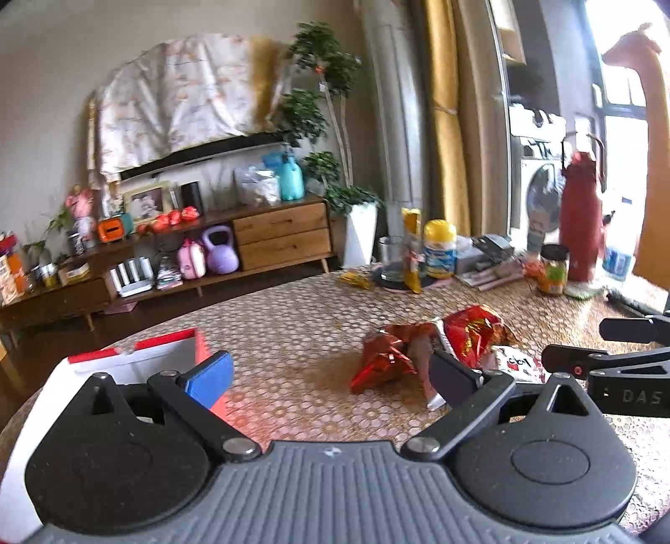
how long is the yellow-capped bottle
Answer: 11.4 centimetres
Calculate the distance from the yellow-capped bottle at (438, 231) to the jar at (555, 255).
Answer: 22.8 centimetres
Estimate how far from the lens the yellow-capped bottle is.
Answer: 55.7 centimetres
